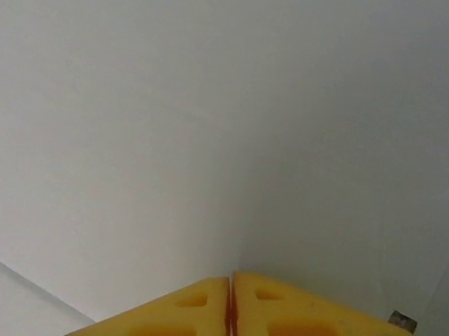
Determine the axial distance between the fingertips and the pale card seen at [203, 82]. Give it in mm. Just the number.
24
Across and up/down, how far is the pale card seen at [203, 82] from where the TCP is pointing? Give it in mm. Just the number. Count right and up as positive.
-6, 39
